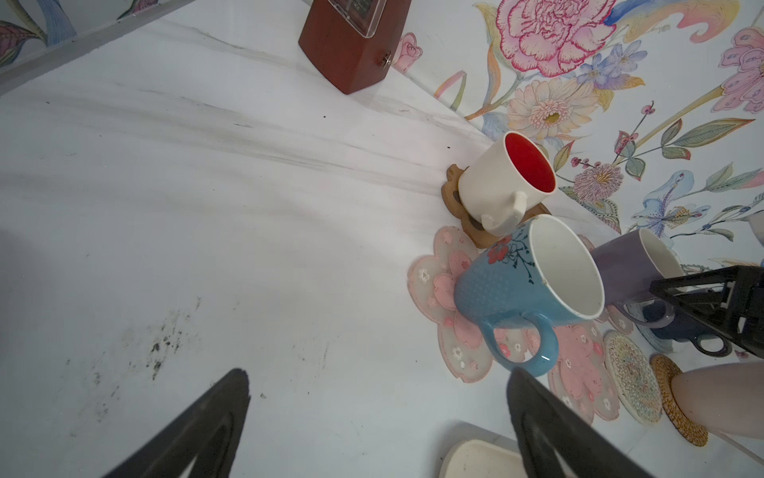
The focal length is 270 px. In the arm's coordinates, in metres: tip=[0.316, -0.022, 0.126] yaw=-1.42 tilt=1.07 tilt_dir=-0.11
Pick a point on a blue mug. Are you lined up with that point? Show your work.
Blue mug: pixel (531, 283)
Where the gripper would land, going straight down: (302, 397)
Gap right in the picture ≈ 0.135 m
Gap up in the picture ≈ 0.064 m
Picture right, in the arm's axes = (cos(yaw), sin(yaw)) = (cos(-1.42), sin(-1.42)) = (0.150, -0.989)
Picture up, in the arm's axes = (-sin(yaw), cos(yaw)) = (0.989, 0.150)
Move = gap right × picture right + gap up × picture up = 0.135 × (0.150, -0.989) + 0.064 × (0.989, 0.150) = (0.084, -0.124) m
Goal = tip + move = (0.316, -0.022) + (0.084, -0.124) = (0.400, -0.146) m
Length of the move = √(0.084² + (-0.124)²) = 0.150 m
Lined up (within 0.02 m)? 0.150 ≥ 0.02, so no
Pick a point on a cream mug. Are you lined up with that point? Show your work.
Cream mug: pixel (510, 180)
Where the gripper would land, going straight down: (302, 397)
Gap right in the picture ≈ 0.178 m
Gap up in the picture ≈ 0.185 m
Picture right, in the arm's axes = (cos(yaw), sin(yaw)) = (cos(-1.42), sin(-1.42)) = (0.150, -0.989)
Picture up, in the arm's axes = (-sin(yaw), cos(yaw)) = (0.989, 0.150)
Move = gap right × picture right + gap up × picture up = 0.178 × (0.150, -0.989) + 0.185 × (0.989, 0.150) = (0.210, -0.148) m
Goal = tip + move = (0.316, -0.022) + (0.210, -0.148) = (0.526, -0.170) m
Length of the move = √(0.210² + (-0.148)²) = 0.257 m
Lined up (within 0.02 m)? 0.257 ≥ 0.02, so no
